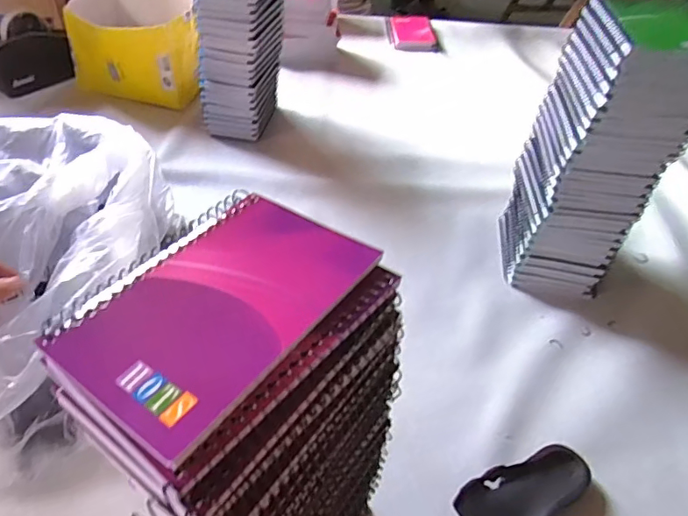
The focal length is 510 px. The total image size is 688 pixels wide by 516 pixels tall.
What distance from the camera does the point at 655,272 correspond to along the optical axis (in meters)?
0.686

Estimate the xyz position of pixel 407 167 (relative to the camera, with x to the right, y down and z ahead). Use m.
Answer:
(0.089, -0.133, 0.789)

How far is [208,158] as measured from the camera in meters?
0.779

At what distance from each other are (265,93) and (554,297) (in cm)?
51.7

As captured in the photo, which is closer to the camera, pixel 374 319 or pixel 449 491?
pixel 374 319

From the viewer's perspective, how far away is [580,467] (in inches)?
18.31

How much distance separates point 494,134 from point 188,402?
0.683 meters

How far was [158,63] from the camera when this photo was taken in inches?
32.14

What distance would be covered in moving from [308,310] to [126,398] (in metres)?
0.078

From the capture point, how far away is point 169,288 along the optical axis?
0.214m

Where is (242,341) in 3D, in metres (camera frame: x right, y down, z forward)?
(-0.041, 0.033, 0.199)

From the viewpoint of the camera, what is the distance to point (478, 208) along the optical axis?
734 millimetres

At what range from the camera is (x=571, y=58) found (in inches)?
21.77

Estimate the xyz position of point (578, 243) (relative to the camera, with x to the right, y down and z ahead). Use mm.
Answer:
(244, -15, 586)

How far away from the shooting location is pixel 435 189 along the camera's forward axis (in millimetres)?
750

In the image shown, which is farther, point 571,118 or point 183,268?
point 571,118

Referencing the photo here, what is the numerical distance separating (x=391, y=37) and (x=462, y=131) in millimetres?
443

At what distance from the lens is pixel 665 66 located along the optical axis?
0.472 meters

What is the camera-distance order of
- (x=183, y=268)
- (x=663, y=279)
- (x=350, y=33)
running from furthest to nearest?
(x=350, y=33) → (x=663, y=279) → (x=183, y=268)

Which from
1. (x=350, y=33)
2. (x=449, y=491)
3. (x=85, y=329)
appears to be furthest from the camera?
(x=350, y=33)

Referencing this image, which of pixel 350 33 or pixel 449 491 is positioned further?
pixel 350 33

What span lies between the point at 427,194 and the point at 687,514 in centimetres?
43.9

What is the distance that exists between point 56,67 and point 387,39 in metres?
0.664
